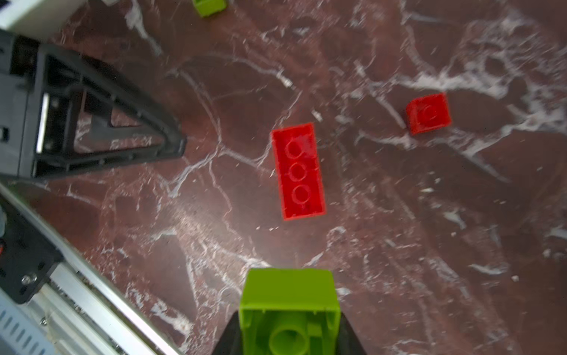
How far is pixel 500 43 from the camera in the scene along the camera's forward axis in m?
0.27

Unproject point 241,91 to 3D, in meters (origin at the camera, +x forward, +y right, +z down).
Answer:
(0.296, -0.049, -0.094)

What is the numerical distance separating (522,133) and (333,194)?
212 mm

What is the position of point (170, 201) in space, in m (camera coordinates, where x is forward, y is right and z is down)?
(0.298, -0.133, 0.026)

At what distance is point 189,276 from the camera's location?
293 millimetres

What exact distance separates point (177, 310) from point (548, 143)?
17.55 inches

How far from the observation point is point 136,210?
0.30 meters

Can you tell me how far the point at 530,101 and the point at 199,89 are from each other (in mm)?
368

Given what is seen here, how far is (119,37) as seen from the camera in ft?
1.02

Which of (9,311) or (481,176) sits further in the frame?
(9,311)

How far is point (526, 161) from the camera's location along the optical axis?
0.27m

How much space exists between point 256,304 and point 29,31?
204 mm

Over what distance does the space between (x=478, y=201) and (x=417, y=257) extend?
87mm

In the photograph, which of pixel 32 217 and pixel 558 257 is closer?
pixel 558 257

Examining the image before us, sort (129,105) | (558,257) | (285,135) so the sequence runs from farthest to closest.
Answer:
(558,257) → (285,135) → (129,105)

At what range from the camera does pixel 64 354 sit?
0.968ft

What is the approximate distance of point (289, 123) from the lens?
289mm

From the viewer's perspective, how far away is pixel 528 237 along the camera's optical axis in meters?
0.26

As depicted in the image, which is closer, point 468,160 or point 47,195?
point 468,160

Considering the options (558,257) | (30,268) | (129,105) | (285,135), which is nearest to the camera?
(129,105)

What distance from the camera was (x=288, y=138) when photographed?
0.19 meters

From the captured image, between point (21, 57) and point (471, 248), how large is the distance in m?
0.39

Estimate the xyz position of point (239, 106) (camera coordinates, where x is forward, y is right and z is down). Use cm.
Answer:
(29.5, -5.1, -7.7)
